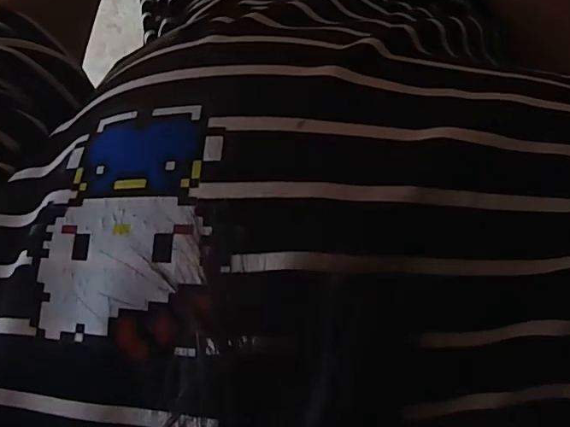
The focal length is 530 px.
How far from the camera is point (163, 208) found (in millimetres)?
126

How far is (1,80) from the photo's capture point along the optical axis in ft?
0.64

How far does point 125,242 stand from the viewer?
0.12 m

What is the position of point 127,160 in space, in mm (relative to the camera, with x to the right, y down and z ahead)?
(-41, -13, 133)

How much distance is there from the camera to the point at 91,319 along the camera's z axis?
11.9 centimetres

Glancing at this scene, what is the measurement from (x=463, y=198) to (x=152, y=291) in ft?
0.27

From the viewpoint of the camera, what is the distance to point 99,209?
13.0 centimetres

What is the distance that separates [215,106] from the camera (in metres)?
0.14

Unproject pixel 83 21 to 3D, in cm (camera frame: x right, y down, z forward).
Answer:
(-11.5, -10.5, 26.6)

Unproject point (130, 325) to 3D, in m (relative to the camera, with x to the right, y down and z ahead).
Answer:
(-0.036, 0.027, 0.117)

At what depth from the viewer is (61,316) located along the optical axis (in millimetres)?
121

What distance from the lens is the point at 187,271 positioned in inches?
4.72

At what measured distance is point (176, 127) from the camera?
13.3cm
